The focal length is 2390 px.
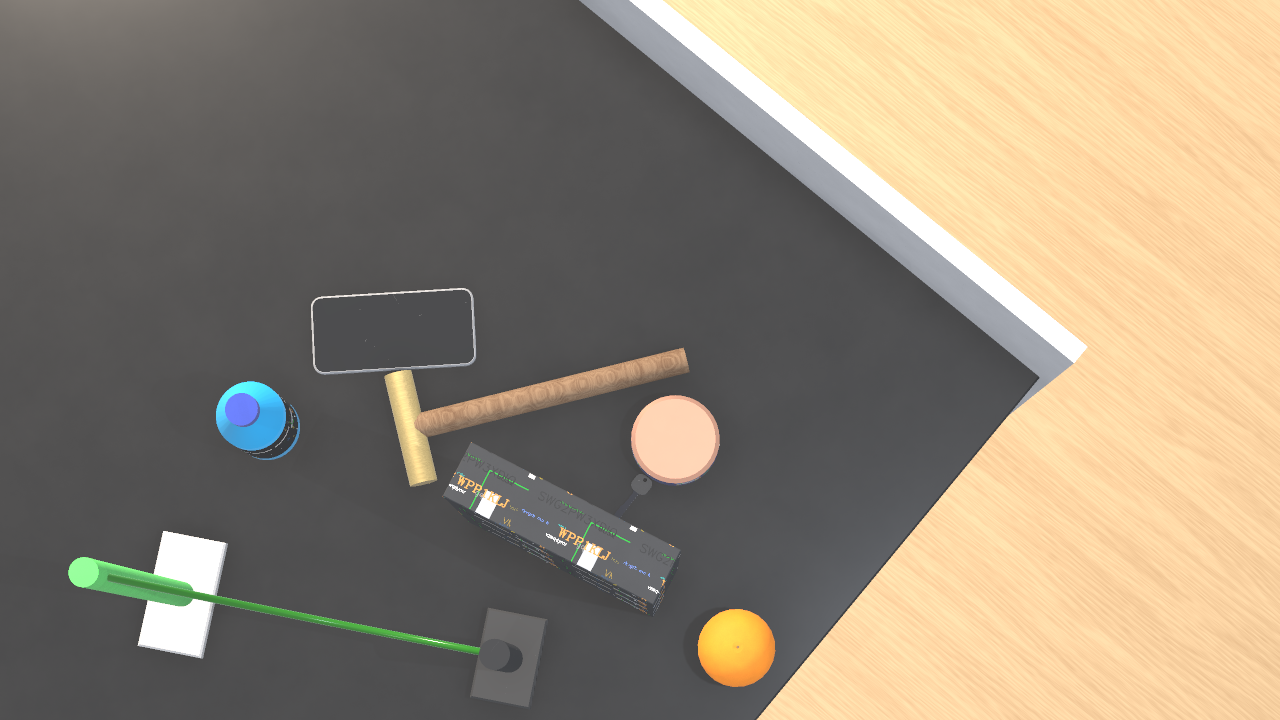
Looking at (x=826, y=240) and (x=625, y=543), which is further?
(x=826, y=240)

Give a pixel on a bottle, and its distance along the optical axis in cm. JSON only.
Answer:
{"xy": [257, 420], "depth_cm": 219.6}

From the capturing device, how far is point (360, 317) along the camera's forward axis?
2335mm

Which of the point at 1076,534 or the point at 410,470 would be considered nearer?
the point at 410,470

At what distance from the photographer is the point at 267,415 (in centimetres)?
220.6

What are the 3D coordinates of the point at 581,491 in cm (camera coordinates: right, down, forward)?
(-5.7, 12.8, 231.9)

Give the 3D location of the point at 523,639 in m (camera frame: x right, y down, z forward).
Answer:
(-0.111, 0.267, 2.284)

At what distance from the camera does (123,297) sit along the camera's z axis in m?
2.348

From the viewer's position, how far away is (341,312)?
2336 mm

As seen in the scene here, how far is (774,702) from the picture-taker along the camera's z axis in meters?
3.084

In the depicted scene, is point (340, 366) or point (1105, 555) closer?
point (340, 366)

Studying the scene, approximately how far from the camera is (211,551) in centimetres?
229.7

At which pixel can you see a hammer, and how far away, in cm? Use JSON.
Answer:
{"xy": [509, 403], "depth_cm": 230.5}

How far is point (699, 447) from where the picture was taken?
228.9 cm

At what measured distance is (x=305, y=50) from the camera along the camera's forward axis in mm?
2382

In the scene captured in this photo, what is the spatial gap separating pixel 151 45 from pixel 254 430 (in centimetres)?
44.0

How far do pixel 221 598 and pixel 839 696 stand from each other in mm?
1222

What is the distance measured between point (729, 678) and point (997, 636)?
3.078 feet

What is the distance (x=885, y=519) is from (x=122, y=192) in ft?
2.677
